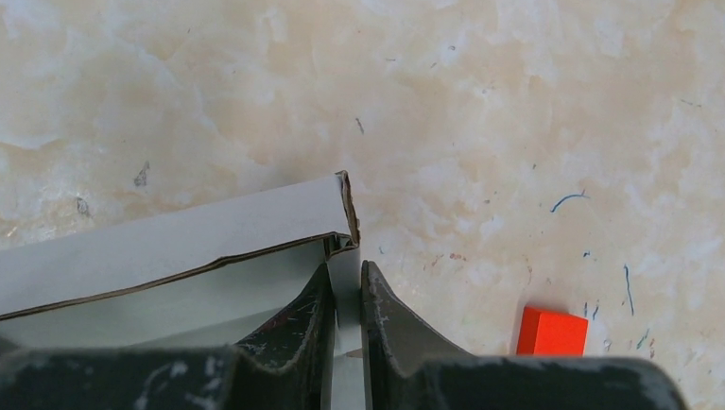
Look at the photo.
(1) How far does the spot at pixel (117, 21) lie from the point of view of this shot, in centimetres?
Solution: I'd estimate 16.2 cm.
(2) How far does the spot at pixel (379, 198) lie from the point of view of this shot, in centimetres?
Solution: I'd estimate 17.8 cm.
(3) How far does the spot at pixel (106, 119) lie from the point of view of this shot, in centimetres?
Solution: I'd estimate 16.1 cm.
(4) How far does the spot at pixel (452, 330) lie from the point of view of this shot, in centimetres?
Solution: I'd estimate 18.2 cm.
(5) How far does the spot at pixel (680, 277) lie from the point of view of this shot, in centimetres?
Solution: I'd estimate 20.3 cm.
